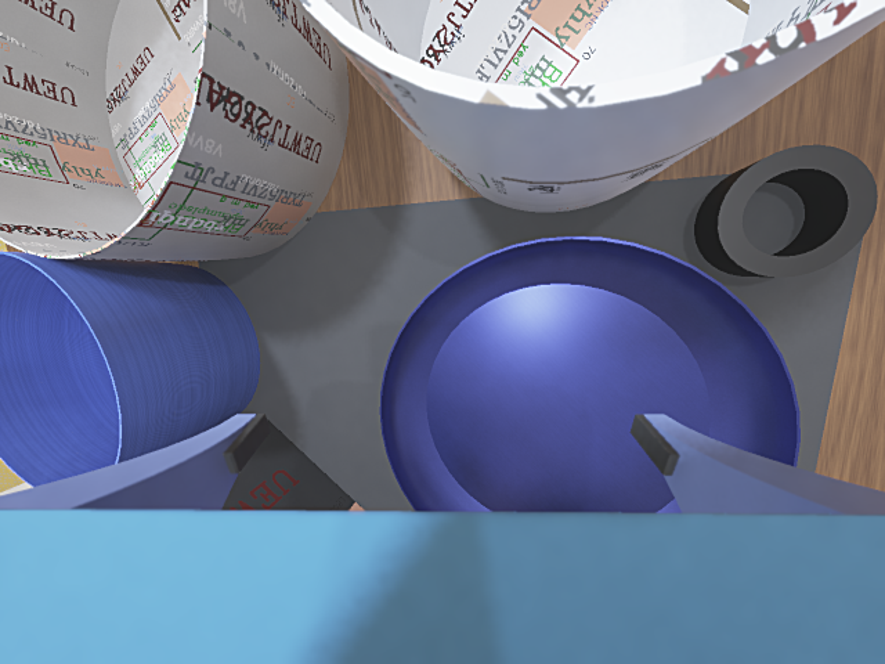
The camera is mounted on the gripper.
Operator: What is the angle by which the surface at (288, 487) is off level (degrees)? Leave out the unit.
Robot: 90
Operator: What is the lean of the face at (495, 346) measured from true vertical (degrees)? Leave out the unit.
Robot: 90
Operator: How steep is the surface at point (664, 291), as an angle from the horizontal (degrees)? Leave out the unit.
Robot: 32
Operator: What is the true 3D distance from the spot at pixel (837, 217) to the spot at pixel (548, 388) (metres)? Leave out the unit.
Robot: 0.13
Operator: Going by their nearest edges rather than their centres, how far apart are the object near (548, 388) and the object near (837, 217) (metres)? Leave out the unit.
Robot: 0.01
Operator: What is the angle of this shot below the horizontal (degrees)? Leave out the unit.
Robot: 72
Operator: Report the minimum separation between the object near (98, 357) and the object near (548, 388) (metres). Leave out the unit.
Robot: 0.10
